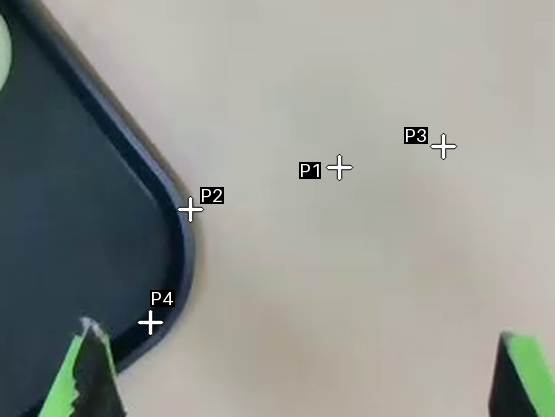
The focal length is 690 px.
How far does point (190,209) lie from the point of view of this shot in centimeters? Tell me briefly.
32.4 centimetres, roughly.
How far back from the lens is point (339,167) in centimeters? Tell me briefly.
About 31.8 centimetres.
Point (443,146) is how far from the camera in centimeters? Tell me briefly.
About 31.5 centimetres from the camera.
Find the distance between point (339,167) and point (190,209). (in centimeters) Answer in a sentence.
I get 7.2 centimetres.
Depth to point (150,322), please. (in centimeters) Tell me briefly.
Looks like 31.9 centimetres.
